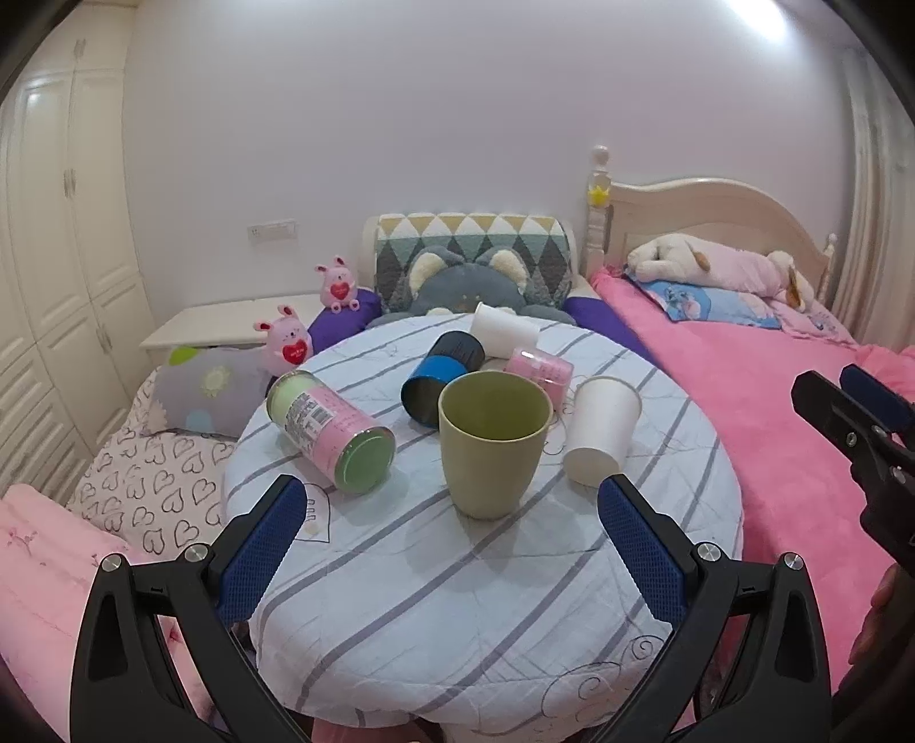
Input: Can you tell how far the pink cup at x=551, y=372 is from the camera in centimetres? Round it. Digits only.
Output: 36
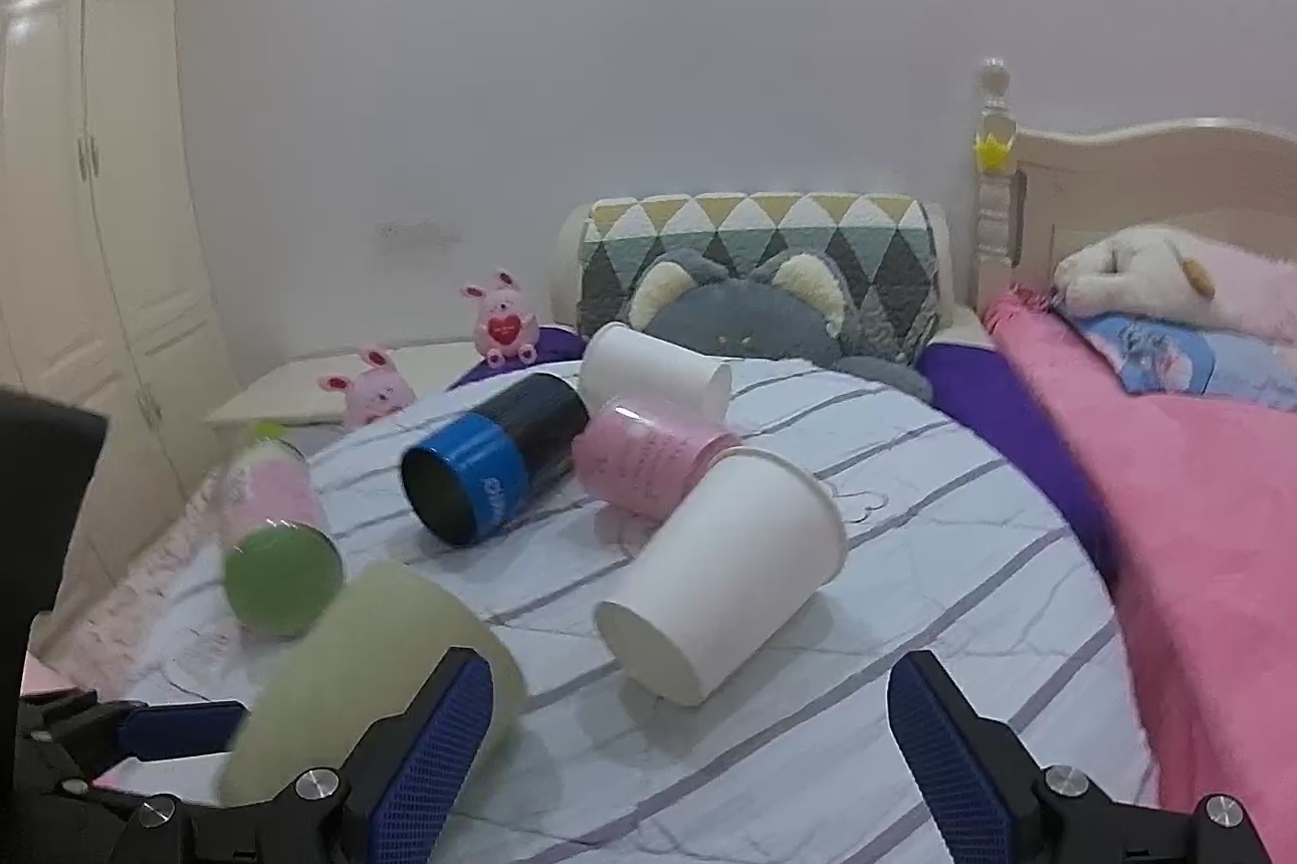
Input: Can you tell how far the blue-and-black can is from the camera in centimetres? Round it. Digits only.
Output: 31
